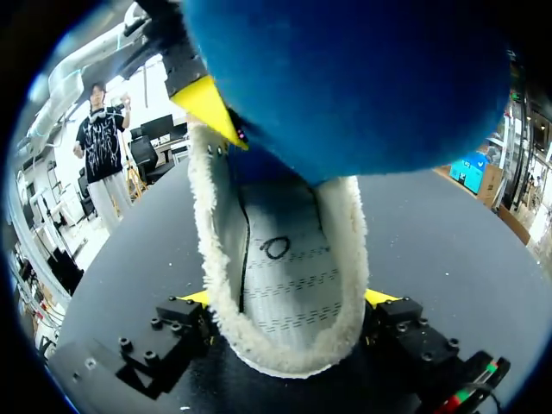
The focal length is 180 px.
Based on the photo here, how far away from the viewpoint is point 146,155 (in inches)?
66.81

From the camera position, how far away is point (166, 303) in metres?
0.061

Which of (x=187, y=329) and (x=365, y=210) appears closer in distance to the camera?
(x=187, y=329)

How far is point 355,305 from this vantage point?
62 millimetres

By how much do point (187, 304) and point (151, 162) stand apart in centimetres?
250.6

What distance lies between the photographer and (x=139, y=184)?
1860mm

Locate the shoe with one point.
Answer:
[285,284]

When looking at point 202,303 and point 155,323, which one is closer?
point 155,323

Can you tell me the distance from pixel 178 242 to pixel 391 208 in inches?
9.69

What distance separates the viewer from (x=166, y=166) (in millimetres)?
1922

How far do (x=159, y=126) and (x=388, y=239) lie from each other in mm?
3281

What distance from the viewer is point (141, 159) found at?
5.408 ft

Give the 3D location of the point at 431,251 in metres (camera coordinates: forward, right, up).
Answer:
(0.131, 0.137, -0.029)

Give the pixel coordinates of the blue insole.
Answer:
(344, 78)

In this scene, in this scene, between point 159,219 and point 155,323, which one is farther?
point 159,219

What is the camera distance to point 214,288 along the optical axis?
6.6 centimetres

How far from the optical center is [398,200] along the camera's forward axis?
0.699 feet

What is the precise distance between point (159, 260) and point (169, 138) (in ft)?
10.187

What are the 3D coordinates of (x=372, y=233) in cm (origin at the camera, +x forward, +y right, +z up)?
(16.1, 8.1, -1.2)
